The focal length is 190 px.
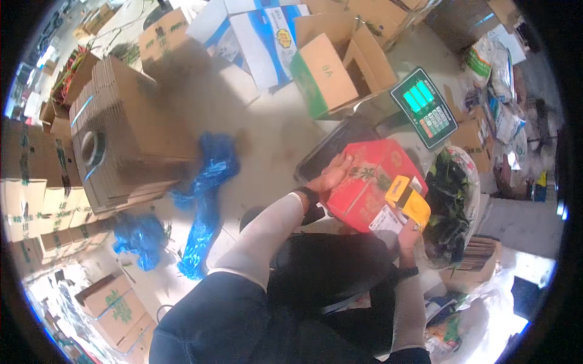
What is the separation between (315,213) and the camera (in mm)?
466

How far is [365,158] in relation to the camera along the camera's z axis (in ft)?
1.55

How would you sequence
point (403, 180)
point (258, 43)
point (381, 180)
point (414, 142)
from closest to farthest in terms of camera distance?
point (403, 180)
point (381, 180)
point (258, 43)
point (414, 142)

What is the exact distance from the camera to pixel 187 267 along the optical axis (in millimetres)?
673

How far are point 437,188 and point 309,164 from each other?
60.0 cm

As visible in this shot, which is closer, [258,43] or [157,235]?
[258,43]

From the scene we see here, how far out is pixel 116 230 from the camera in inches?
24.12

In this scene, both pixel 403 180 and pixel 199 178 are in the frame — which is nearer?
pixel 403 180

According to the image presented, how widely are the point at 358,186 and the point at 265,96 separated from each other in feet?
1.80

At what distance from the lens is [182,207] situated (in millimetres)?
680

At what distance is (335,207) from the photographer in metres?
0.46

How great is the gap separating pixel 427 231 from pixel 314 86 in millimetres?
702

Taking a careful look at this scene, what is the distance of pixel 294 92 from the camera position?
0.76m

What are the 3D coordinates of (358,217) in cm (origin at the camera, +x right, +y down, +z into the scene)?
(17.3, 10.8, 40.9)

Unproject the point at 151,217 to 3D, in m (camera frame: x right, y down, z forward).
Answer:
(-0.593, 0.205, 0.657)

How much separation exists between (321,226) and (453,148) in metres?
0.73

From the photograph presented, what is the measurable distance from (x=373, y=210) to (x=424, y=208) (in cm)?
13.4

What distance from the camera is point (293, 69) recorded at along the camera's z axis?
65.7 centimetres

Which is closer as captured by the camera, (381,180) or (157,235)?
(381,180)

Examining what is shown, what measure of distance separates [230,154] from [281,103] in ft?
0.98

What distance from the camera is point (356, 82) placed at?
27.65 inches

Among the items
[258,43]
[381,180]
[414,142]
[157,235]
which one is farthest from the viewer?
[414,142]

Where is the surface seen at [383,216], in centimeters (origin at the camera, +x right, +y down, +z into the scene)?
(25.5, 11.5, 42.4)
